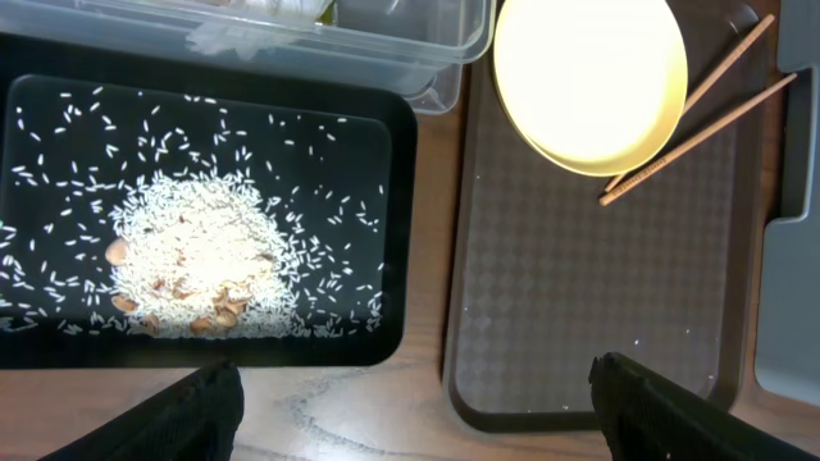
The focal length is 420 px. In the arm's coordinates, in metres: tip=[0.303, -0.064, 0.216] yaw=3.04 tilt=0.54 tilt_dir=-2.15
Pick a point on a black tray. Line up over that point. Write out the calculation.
Black tray: pixel (587, 281)
Spot straight below the gripper: (331, 280)
Error right in the image ~ 0.220 m
Error up in the image ~ -0.004 m
Image right, in the arm's axes = (cos(yaw), sin(yaw)) = (cos(3.04), sin(3.04)) = (-0.995, 0.101)
Image up, in the arm's axes = (-sin(yaw), cos(yaw)) = (-0.101, -0.995)
Move = error right * image right + error up * image up = 0.220 * (-0.995, 0.101) + (-0.004) * (-0.101, -0.995) = (-0.218, 0.026) m
Goal = tip + move = (0.303, -0.064) + (-0.218, 0.026) = (0.085, -0.038) m
Length of the move = sqrt((-0.218)**2 + 0.026**2) = 0.220 m
Already lined up (within 0.02 m)? 0.220 >= 0.02, so no
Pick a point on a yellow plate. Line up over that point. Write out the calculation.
Yellow plate: pixel (587, 53)
Spot straight below the gripper: (331, 280)
Error right in the image ~ 0.216 m
Error up in the image ~ 0.196 m
Image right, in the arm's axes = (cos(yaw), sin(yaw)) = (cos(3.04), sin(3.04)) = (-0.995, 0.101)
Image up, in the arm's axes = (-sin(yaw), cos(yaw)) = (-0.101, -0.995)
Move = error right * image right + error up * image up = 0.216 * (-0.995, 0.101) + 0.196 * (-0.101, -0.995) = (-0.235, -0.173) m
Goal = tip + move = (0.303, -0.064) + (-0.235, -0.173) = (0.068, -0.237) m
Length of the move = sqrt((-0.235)**2 + (-0.173)**2) = 0.292 m
Already lined up (within 0.02 m)? 0.292 >= 0.02, so no
